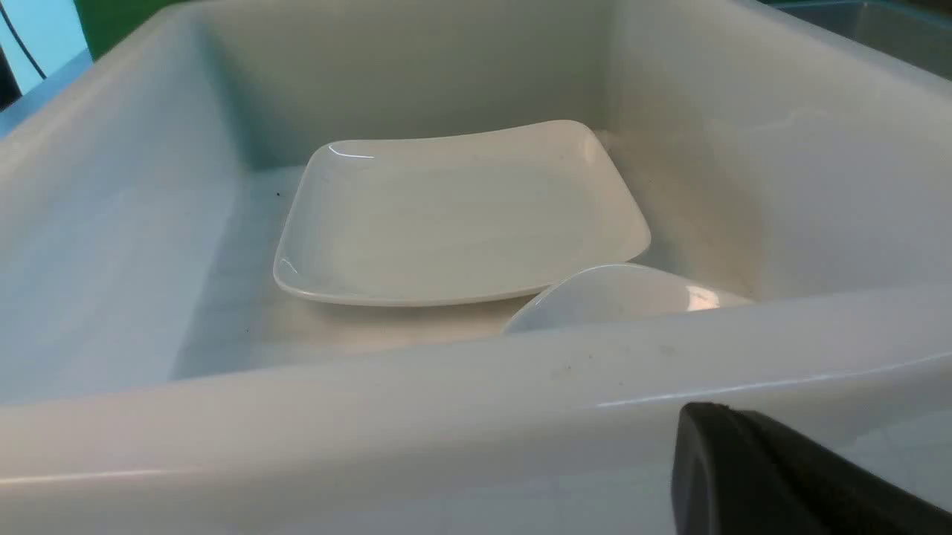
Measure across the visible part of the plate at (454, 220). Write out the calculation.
Physical size ~ 23.3 cm
Edge pixels: (282, 233), (633, 200)
Size in the image = sqrt((633 - 282)**2 + (233 - 200)**2) = 353 px
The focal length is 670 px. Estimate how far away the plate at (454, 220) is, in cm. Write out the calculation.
Distance from the camera = focal length * physical size / size in the image = 670 * 23.3 / 353 = 44.2 cm
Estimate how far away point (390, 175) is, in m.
0.525
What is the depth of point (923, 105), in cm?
26.4
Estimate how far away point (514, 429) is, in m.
0.141
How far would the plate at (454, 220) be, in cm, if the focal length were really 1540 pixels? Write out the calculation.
Distance from the camera = focal length * physical size / size in the image = 1540 * 23.3 / 353 = 101.6 cm
